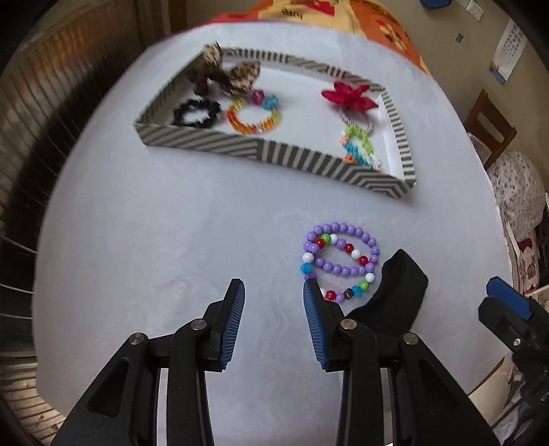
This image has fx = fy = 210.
farther one between the spot at (378, 318) and the spot at (350, 242): The spot at (350, 242).
farther one between the spot at (250, 245) and the spot at (345, 82): The spot at (345, 82).
farther one between the spot at (184, 155) and the spot at (245, 339): The spot at (184, 155).
camera-to-spot at (365, 182) distance: 0.22 m.
3D distance between the spot at (184, 155) and the spot at (365, 182): 0.20 m.
